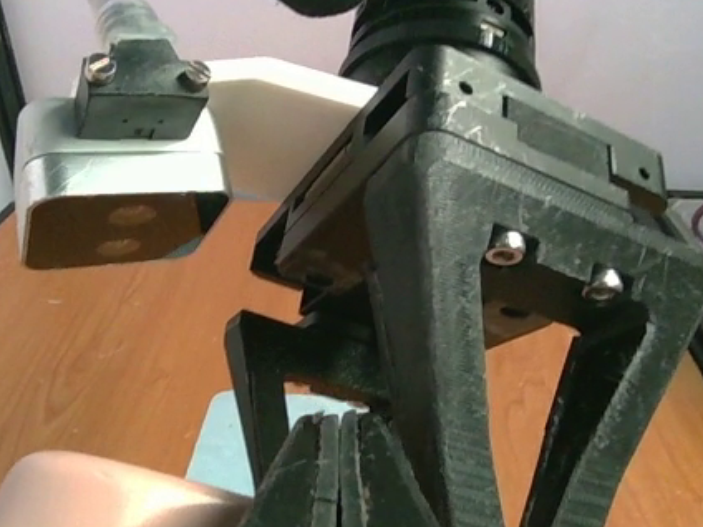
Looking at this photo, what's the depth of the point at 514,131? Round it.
0.11 m
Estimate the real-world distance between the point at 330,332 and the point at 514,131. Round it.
0.09 m
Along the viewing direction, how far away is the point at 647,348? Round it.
0.11 m
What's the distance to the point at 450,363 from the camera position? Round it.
0.10 m
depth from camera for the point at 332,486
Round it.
0.08 m
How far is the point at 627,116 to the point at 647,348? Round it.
0.71 m
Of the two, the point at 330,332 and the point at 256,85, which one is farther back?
the point at 330,332
